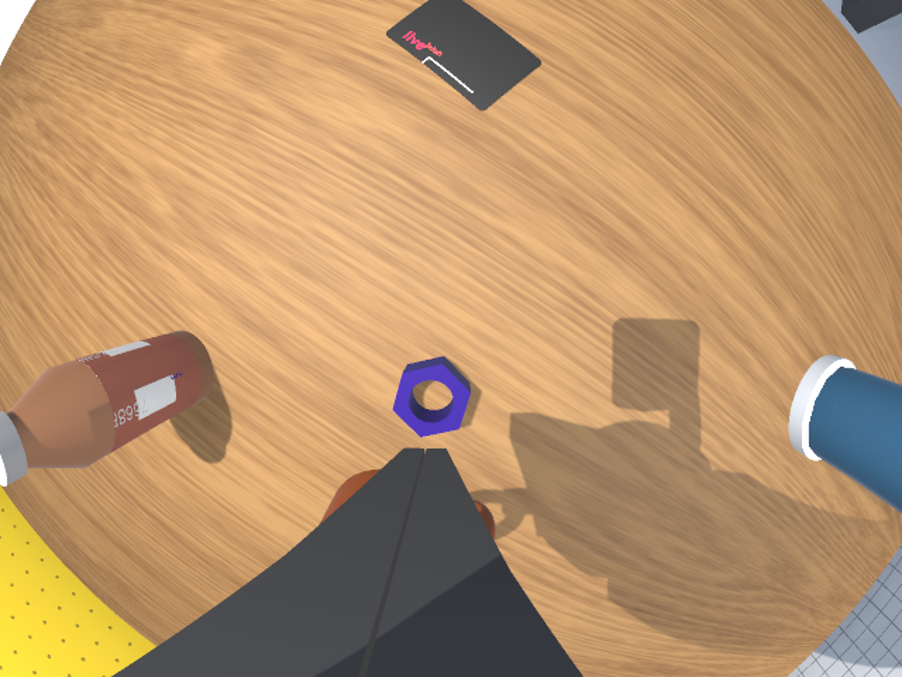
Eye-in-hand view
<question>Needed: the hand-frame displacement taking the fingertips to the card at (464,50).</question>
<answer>right 1.2 centimeters, up 19.4 centimeters and forward 12.1 centimeters</answer>
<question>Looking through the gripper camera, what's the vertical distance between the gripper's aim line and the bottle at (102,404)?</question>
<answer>up 0.2 centimeters</answer>
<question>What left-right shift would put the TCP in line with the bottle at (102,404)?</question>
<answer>left 15.9 centimeters</answer>
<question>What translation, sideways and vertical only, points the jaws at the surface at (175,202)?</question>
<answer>left 18.7 centimeters and up 11.0 centimeters</answer>
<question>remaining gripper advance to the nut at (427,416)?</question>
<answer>around 10.7 centimeters</answer>
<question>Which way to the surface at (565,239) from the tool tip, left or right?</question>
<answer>right</answer>
